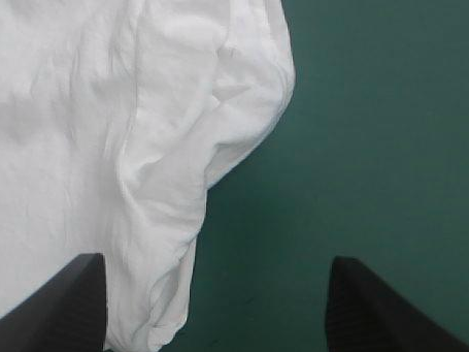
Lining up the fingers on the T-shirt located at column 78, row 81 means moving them 77 mm to the left and 12 mm up.
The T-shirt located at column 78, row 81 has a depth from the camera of 289 mm.
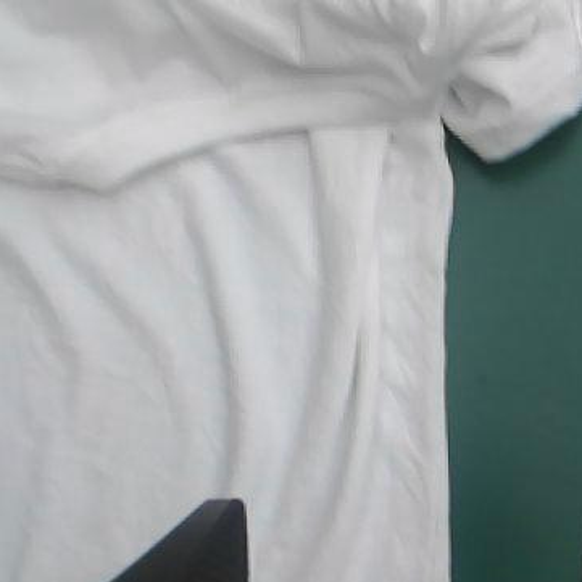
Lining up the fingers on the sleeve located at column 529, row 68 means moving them 53 mm to the right and 64 mm up.
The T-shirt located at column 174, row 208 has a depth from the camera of 376 mm.
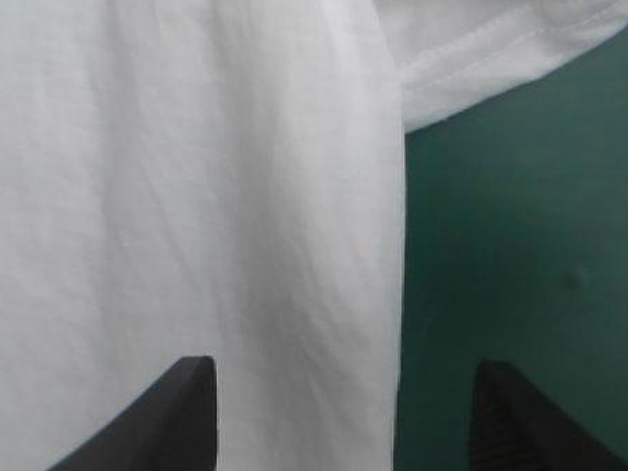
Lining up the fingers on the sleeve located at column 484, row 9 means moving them 32 mm to the right and 64 mm up.
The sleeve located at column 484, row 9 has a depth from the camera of 156 mm.
